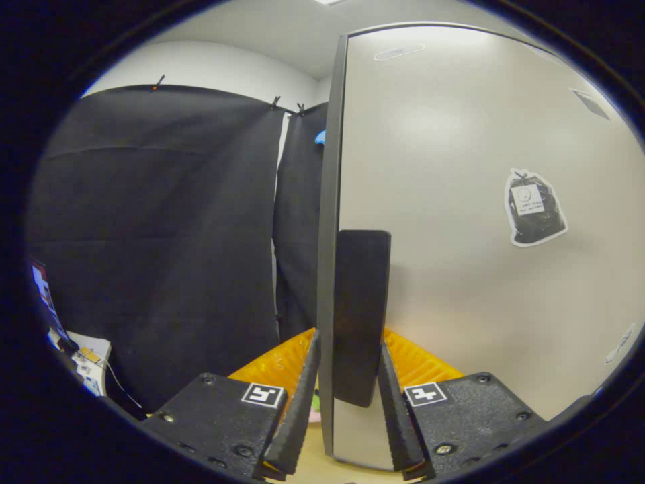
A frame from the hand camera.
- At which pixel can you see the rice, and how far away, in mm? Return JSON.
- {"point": null, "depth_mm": null}
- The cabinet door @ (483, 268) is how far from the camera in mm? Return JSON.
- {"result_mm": 90}
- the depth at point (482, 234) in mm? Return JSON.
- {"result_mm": 91}
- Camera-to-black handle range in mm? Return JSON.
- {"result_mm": 110}
